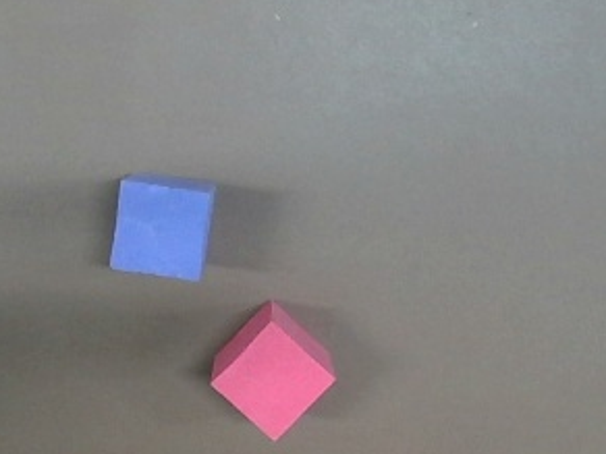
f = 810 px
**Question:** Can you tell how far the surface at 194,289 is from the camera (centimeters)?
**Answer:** 58 cm

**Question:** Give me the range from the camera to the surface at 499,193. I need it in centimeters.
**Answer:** 57 cm

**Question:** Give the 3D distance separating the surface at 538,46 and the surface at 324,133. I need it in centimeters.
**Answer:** 16 cm

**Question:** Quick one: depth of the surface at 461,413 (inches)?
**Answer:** 24 in

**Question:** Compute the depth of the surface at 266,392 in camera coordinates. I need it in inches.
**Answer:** 21 in

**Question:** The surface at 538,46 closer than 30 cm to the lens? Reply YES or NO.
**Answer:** NO

